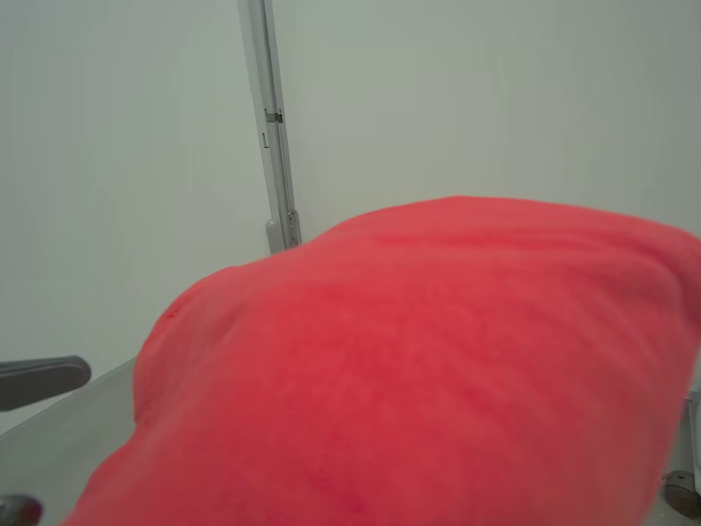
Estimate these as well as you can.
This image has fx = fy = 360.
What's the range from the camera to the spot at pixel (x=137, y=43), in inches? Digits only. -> 22.6
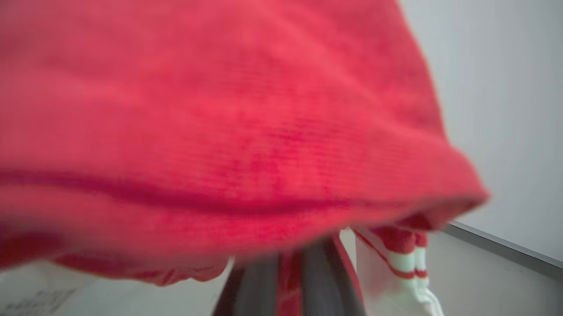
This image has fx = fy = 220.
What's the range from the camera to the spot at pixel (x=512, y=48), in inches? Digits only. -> 17.5
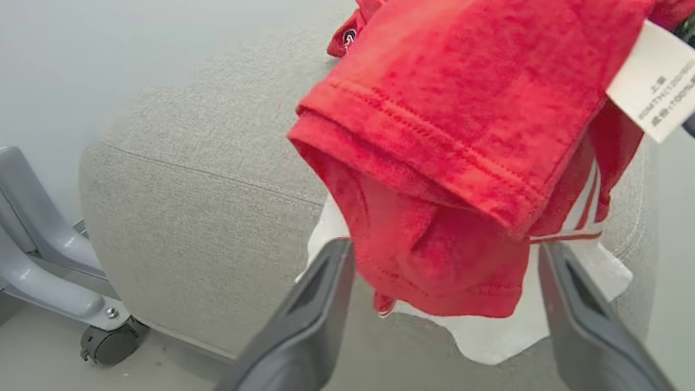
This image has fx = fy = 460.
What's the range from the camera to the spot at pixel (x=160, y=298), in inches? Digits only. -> 19.5
